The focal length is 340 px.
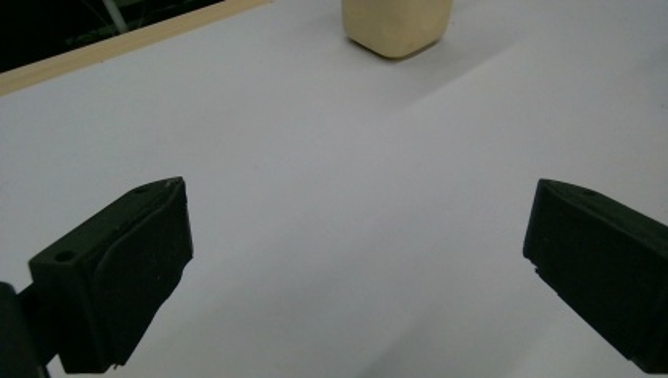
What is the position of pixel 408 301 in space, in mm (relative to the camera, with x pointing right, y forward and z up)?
(37, 165, -55)

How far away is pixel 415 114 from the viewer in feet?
0.85

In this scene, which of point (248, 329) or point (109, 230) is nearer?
point (109, 230)

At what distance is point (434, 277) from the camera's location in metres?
0.17

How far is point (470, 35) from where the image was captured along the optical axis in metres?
0.34

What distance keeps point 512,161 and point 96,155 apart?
0.29 m

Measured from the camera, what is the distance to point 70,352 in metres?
0.06

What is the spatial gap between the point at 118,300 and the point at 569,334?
17.9 centimetres

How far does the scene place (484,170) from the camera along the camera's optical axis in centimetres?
22.0

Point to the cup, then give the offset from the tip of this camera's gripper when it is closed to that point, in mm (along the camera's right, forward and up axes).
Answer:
(399, 27), offset (45, 170, 140)

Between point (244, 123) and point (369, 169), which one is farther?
point (244, 123)

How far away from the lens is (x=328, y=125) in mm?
254

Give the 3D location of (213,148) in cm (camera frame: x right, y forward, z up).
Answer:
(-8.4, 24.0, 2.8)

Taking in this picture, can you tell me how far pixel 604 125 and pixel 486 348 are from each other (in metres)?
0.20

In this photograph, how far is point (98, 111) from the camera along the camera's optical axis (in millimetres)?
272

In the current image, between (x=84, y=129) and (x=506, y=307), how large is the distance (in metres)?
0.31

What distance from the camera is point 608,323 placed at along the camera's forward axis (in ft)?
0.23

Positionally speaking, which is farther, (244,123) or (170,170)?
(244,123)
